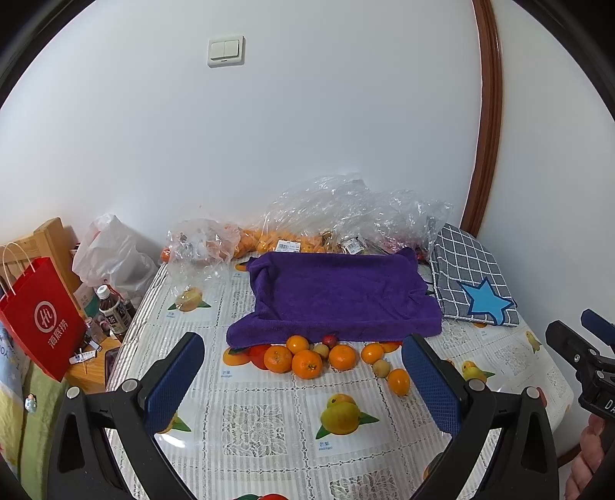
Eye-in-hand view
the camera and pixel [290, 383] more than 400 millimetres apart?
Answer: nope
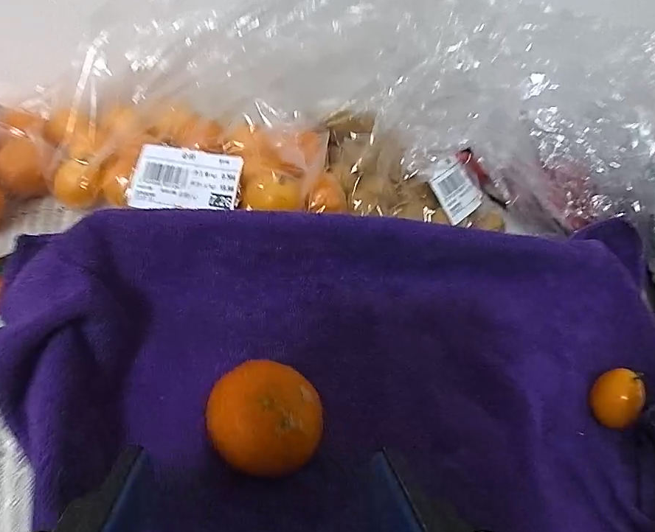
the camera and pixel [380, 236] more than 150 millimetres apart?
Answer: yep
